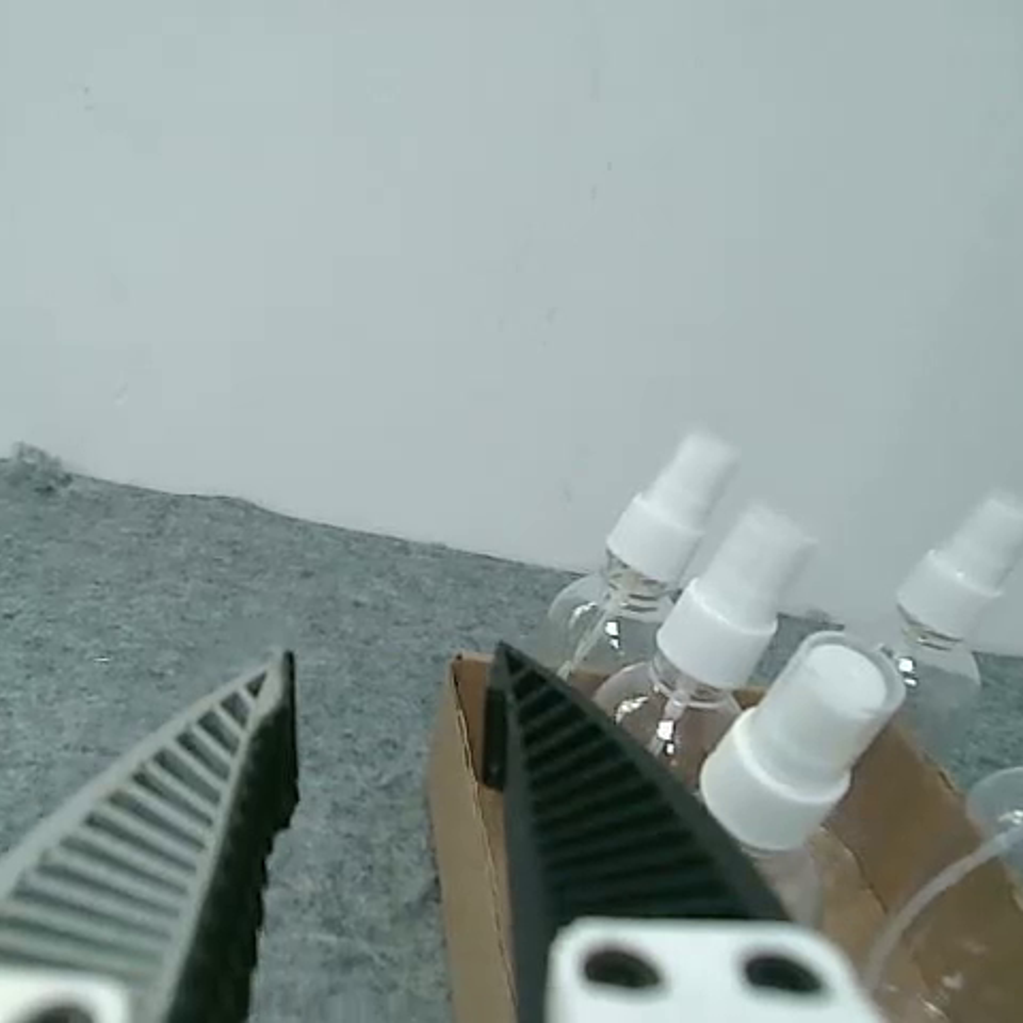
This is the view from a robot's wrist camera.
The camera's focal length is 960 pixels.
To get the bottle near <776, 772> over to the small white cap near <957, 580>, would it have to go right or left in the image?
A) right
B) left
A) right
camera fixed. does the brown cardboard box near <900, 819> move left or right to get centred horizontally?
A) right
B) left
B) left
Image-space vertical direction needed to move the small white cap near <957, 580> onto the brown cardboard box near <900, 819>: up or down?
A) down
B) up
A) down
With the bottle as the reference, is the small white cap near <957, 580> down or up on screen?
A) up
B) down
A) up
